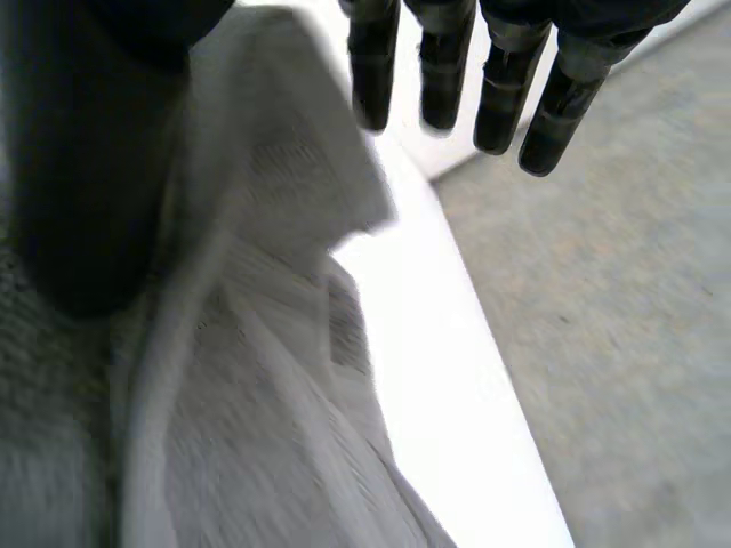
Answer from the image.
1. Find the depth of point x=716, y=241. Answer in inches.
21.9 in
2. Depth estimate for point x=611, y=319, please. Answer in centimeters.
59.0 cm
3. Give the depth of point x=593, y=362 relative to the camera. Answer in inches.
22.8 in
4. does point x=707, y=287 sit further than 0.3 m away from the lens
Yes
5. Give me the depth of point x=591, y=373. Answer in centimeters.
57.6 cm
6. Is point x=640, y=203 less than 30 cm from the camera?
No
